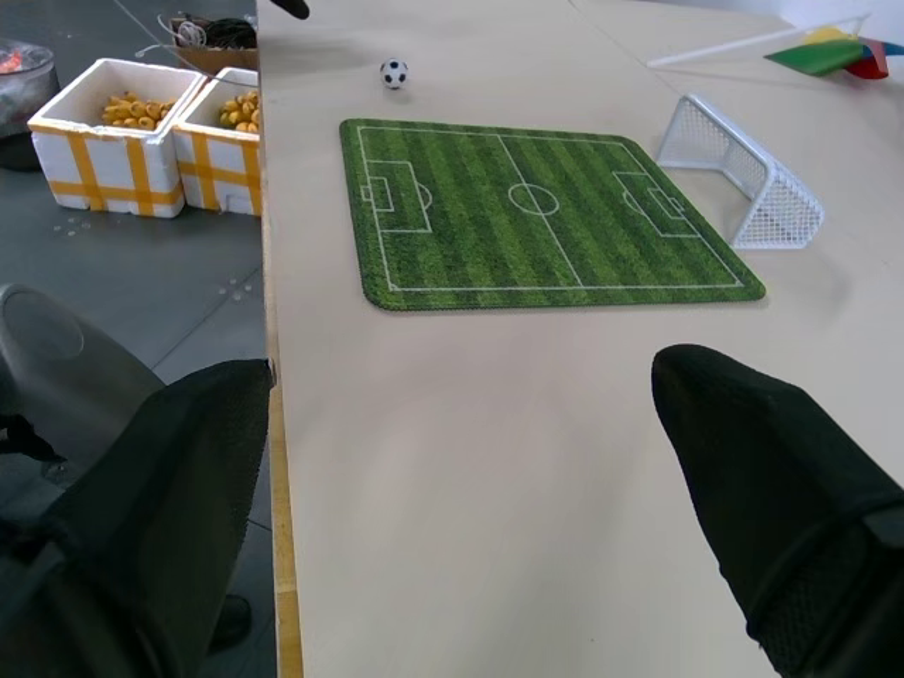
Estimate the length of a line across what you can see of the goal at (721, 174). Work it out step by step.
Actual span ≈ 12.7 cm
Opposite edges: (666, 127), (806, 247)
Span in pixels = √((806 − 666)² + (247 − 127)²) = 184 px
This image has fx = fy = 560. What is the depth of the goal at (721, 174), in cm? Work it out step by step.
Depth = focal length × actual span ÷ span in pixels = 560 × 12.7 ÷ 184 = 38.7 cm
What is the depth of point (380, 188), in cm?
33.5
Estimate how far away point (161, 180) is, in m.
1.351
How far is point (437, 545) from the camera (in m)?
0.184
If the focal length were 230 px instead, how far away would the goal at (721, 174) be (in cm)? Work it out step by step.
Depth = focal length × actual span ÷ span in pixels = 230 × 12.7 ÷ 184 = 15.9 cm
